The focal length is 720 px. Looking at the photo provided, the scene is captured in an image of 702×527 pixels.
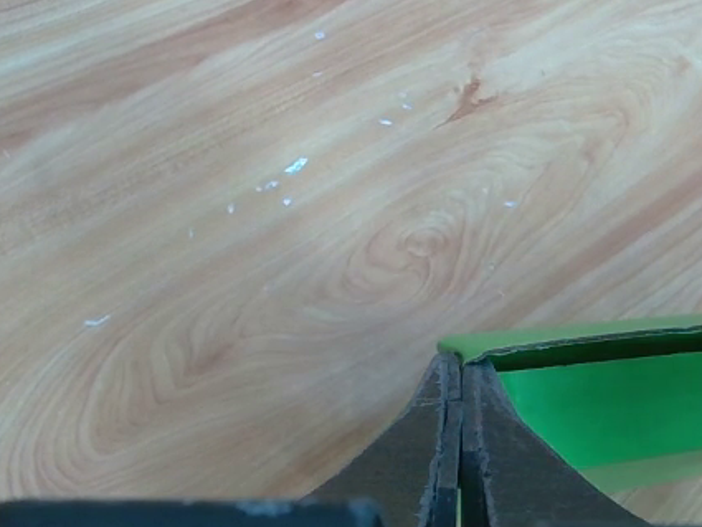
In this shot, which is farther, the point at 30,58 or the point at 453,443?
the point at 30,58

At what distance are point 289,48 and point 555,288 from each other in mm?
128

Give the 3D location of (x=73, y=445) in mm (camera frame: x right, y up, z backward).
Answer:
(-75, -50, -208)

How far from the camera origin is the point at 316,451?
0.720ft

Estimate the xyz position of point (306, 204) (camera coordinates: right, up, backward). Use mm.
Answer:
(-14, 20, -245)

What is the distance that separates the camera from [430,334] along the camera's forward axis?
9.41 inches

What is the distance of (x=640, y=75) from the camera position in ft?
0.973

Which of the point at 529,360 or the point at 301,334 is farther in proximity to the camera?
the point at 301,334

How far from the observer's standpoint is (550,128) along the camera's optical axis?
0.908 ft

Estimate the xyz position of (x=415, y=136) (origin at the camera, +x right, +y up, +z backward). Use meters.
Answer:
(0.024, 0.046, -0.262)

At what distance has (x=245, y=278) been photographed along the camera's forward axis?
0.232 meters

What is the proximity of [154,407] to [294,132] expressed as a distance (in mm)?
101

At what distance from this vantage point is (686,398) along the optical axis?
0.521 feet

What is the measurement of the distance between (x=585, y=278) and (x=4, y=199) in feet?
0.628

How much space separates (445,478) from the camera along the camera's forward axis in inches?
3.31

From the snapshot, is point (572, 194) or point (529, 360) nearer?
point (529, 360)

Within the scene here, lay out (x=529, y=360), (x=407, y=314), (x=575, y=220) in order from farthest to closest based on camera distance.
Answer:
(x=575, y=220)
(x=407, y=314)
(x=529, y=360)

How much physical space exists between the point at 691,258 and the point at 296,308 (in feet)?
0.525

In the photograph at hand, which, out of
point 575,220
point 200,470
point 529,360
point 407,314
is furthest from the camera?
point 575,220

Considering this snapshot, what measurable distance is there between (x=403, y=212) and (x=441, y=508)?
0.596ft

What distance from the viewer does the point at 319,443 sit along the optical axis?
0.220m

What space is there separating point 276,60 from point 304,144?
33 millimetres

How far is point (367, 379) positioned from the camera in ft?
0.754
